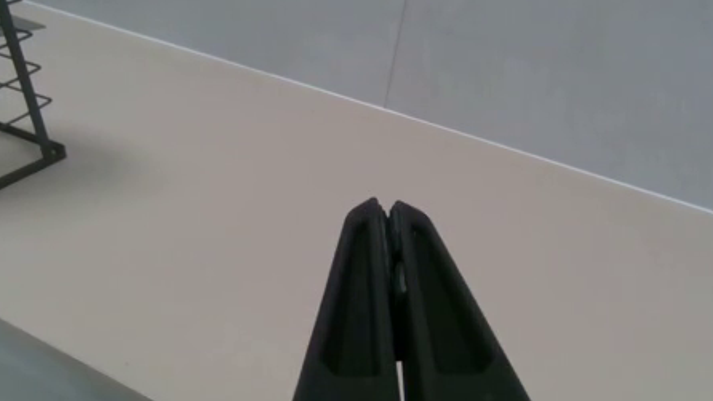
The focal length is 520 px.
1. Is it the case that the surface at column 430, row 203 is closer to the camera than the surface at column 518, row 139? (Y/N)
Y
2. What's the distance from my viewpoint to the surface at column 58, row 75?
About 73.0cm
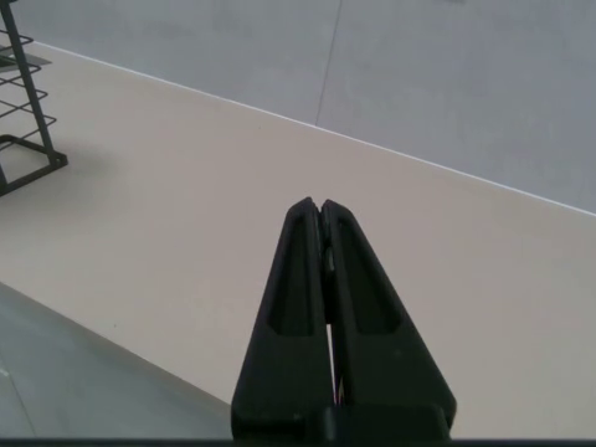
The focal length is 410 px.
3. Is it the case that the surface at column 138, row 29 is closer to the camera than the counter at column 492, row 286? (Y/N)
N
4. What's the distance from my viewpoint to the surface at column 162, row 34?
About 84.8cm
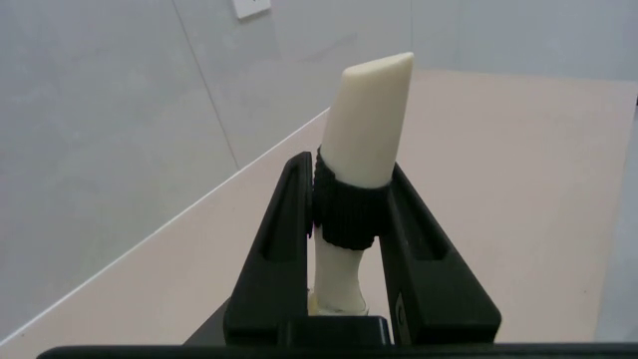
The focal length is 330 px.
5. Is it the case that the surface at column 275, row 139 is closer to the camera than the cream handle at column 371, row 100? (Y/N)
N
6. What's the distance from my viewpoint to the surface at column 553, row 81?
About 72.8cm
